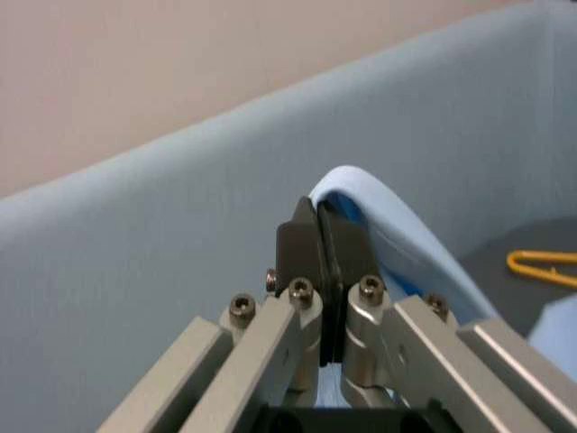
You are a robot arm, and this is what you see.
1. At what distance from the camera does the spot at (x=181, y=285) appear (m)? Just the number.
0.517
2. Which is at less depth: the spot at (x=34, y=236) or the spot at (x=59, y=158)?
spot at (x=34, y=236)
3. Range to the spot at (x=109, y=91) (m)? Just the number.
0.526
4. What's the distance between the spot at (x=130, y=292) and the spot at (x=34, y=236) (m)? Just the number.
0.153
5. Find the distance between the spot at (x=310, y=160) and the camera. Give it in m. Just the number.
0.534
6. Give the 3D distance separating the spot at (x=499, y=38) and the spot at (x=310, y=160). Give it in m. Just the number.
0.429
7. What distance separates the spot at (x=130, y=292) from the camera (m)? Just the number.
0.497
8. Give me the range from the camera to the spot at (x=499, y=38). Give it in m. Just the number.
0.579
